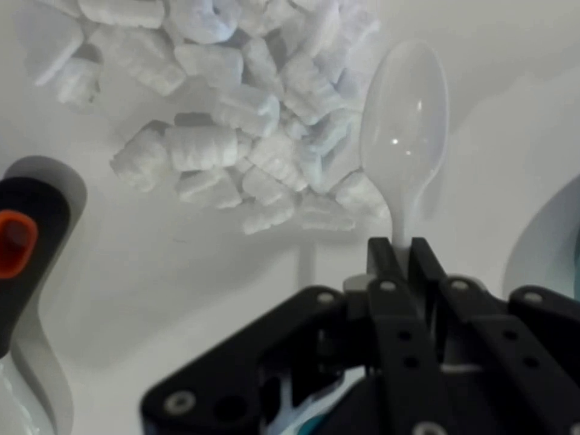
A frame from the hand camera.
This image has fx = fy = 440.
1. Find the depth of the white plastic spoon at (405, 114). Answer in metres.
0.166
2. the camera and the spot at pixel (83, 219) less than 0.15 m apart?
nope
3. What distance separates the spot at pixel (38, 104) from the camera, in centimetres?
20.3
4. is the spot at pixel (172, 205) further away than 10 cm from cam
yep
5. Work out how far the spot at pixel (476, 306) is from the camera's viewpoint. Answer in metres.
0.113
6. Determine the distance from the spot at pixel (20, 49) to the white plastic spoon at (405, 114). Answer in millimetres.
159
